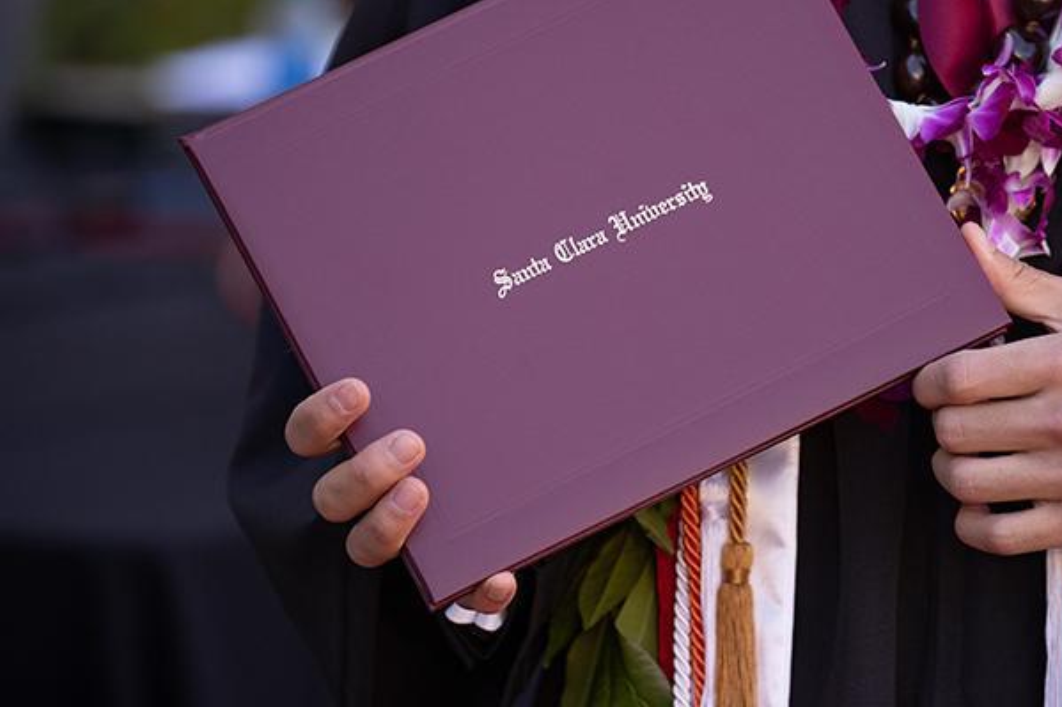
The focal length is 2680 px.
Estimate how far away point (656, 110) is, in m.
1.179
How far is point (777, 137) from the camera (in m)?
1.179
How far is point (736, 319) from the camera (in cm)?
116.4
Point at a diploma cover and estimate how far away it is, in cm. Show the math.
Location: (601, 233)
Endpoints: (275, 310), (913, 155)
Span in the image = √((913 − 275)² + (310 − 155)²) = 657 px
Real span ≈ 28.6 cm
Distance from the camera = focal length × real span ÷ span in the image = 2680 × 28.6 ÷ 657 = 116.7 cm
